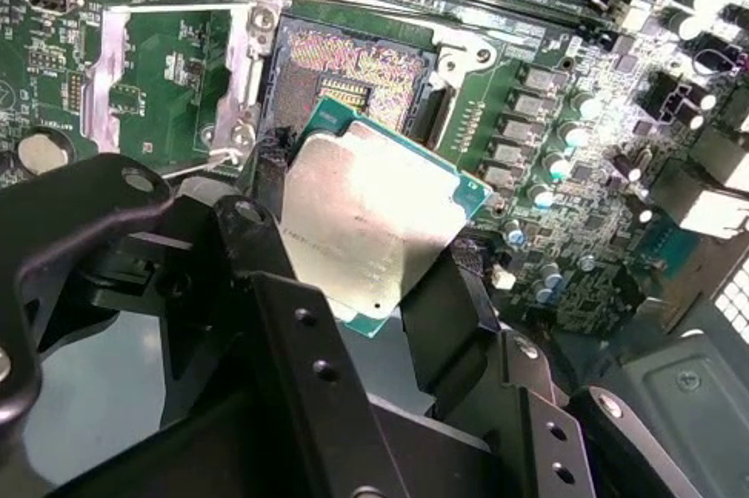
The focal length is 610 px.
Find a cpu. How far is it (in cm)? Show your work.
Pixel: (376, 217)
Endpoints: (285, 177), (432, 264)
Apparent span = sqrt((432 - 285)^2 + (264 - 177)^2) = 171 px
True span: about 4.1 cm
Distance from the camera = focal length * true span / apparent span = 610 * 4.1 / 171 = 14.6 cm
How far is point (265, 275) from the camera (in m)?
0.096
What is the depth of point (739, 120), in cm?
22.7
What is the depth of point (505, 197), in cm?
26.0
